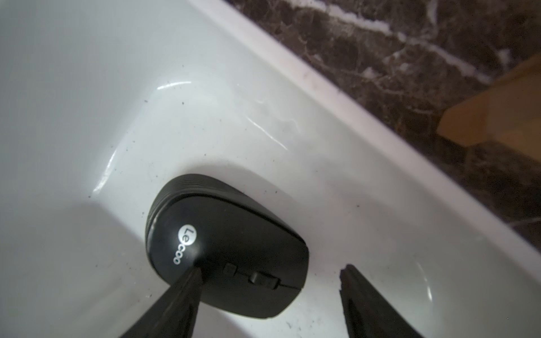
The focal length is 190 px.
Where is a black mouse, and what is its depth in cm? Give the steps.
Position in the image: (211, 230)
Edges: (150, 209), (301, 288)
Size in the image = sqrt((301 - 150)^2 + (288 - 209)^2) = 170 px
Actual size ≈ 9.3 cm
Depth = focal length * actual size / size in the image = 190 * 9.3 / 170 = 10.4 cm
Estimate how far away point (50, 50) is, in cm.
7.4
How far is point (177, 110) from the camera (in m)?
0.124
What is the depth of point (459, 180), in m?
0.111
